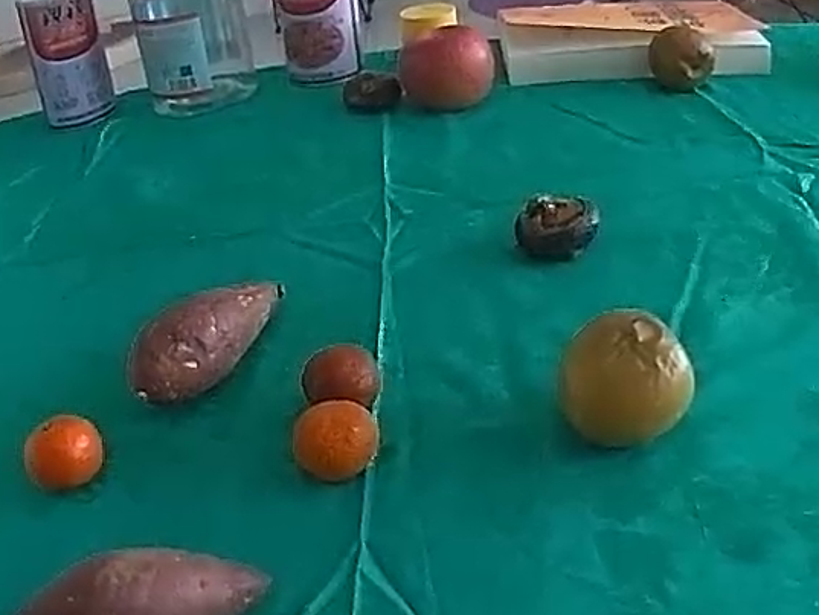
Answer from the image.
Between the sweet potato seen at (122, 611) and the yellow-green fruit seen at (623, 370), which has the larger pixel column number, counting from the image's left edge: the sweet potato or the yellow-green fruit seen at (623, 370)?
The yellow-green fruit.
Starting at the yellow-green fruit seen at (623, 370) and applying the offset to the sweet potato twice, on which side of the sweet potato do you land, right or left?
Left.
